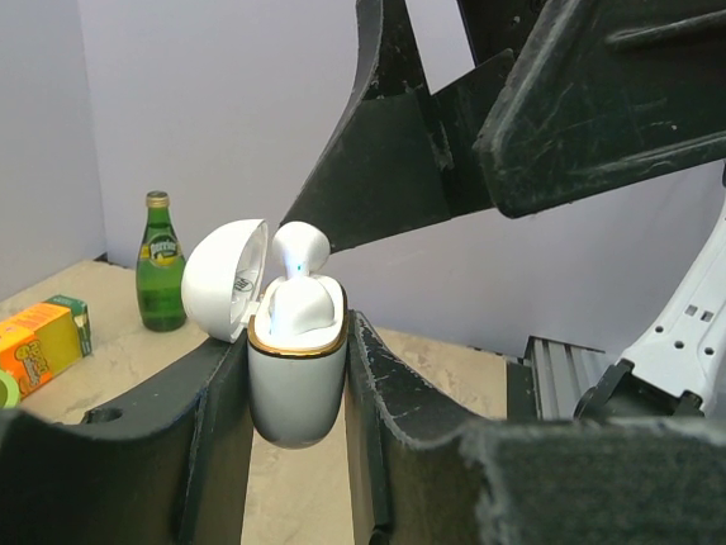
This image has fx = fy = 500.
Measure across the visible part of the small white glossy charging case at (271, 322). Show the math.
Real size: about 5.7 cm
Edge pixels: (238, 221), (312, 444)
Size in pixels = sqrt((312 - 238)^2 + (444 - 221)^2) = 235 px
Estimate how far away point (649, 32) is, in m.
0.085
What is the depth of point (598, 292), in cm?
64.7
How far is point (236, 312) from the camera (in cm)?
11.2
